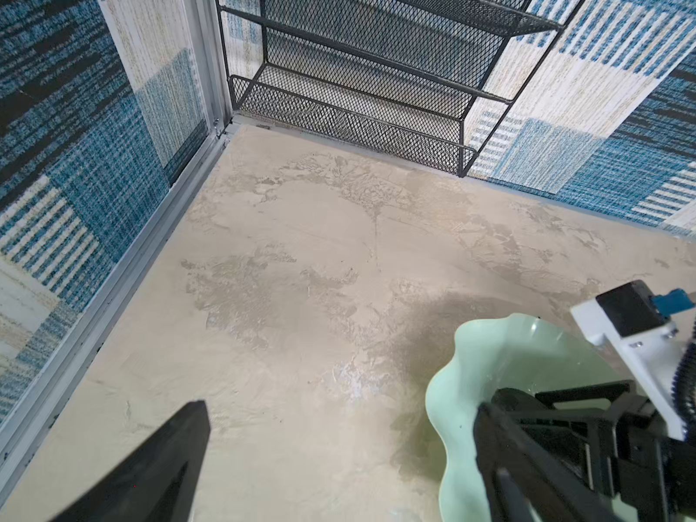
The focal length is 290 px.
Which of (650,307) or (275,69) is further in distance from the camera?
(275,69)

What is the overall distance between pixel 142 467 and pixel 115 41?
406mm

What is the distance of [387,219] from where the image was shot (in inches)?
17.23

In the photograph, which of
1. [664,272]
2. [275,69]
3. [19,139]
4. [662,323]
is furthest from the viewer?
[664,272]

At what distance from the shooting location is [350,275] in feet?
1.24

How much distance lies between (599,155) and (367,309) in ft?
1.54

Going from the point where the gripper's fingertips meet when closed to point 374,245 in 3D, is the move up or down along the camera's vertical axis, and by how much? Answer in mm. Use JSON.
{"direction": "up", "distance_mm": 69}

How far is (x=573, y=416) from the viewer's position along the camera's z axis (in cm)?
21.6

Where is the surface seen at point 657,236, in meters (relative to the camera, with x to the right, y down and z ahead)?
(0.544, -0.041, 0.528)

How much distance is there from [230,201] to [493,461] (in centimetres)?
40.1

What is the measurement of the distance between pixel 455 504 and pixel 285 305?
22.8cm

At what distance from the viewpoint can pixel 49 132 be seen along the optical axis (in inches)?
10.05

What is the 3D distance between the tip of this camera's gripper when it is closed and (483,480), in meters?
0.05

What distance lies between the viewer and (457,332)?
0.29 m

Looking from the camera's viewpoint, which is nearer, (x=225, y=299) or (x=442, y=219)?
(x=225, y=299)

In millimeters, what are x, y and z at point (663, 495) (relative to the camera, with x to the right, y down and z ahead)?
(182, 127, 178)

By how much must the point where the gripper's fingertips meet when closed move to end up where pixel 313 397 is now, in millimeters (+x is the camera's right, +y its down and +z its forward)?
(-32, 79, 201)

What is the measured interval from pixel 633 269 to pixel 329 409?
519 millimetres

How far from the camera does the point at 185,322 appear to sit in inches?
12.25

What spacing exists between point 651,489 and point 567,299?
27.9 centimetres

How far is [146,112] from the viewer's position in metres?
0.37

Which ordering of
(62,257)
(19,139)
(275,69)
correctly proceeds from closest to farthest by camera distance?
(19,139) < (62,257) < (275,69)

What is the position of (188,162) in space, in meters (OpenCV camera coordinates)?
(-0.273, -0.156, 0.486)

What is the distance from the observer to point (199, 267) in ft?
1.13

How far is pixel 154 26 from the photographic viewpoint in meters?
0.35

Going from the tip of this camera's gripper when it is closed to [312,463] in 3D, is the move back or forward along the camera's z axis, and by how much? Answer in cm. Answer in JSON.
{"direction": "forward", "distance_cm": 17.3}
